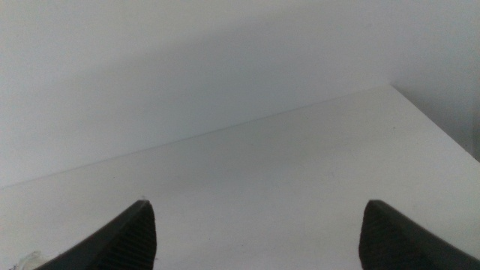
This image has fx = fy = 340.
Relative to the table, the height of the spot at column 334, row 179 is 0 inches.
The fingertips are 7 inches off the table.
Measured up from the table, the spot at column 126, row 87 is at 5 inches.
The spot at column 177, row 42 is 7 inches above the table.
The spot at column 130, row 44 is 8 inches above the table.
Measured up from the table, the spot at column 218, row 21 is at 8 inches.
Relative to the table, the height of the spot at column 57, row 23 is 11 inches.
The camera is 10 inches above the table.
